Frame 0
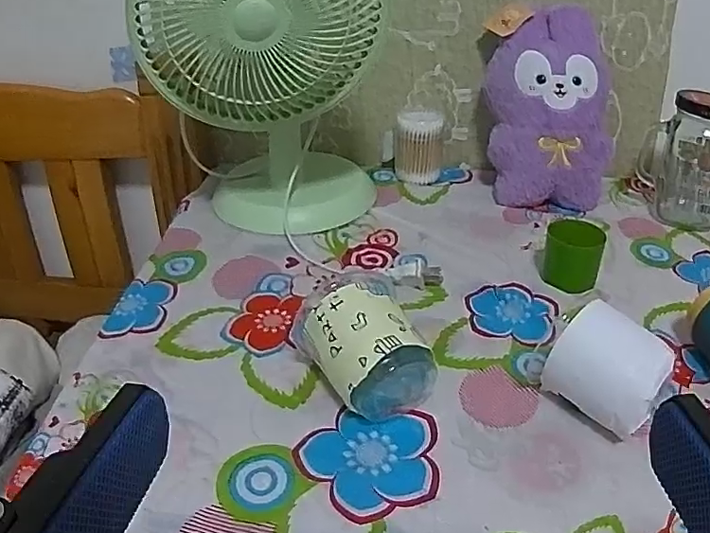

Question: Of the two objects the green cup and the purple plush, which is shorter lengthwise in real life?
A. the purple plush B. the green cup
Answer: B

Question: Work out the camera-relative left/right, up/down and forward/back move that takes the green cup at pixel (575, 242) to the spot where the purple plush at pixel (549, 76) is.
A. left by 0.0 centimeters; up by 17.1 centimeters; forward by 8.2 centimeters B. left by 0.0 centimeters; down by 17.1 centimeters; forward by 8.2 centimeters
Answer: A

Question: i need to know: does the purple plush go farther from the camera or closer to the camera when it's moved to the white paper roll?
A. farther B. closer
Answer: B

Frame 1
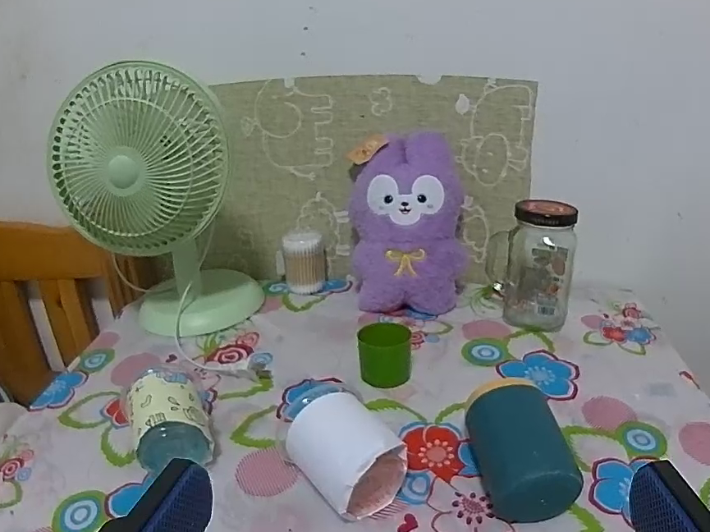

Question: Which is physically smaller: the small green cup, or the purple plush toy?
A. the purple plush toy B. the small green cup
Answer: B

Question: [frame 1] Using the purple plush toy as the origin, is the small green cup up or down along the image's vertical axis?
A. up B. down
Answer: B

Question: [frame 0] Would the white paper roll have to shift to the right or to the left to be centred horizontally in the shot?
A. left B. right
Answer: A

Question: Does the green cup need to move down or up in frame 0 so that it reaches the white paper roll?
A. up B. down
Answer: B

